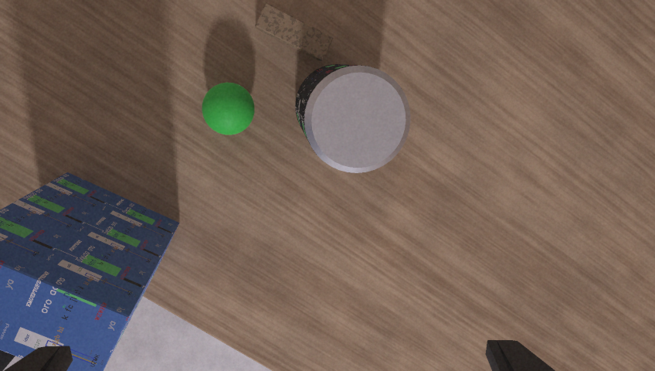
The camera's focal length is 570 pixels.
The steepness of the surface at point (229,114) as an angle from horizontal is 8 degrees.
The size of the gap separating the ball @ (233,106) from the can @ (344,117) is 32 mm.
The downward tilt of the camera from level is 76 degrees.
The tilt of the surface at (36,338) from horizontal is 0 degrees.
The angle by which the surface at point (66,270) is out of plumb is 0 degrees.
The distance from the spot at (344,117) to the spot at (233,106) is 109 mm.
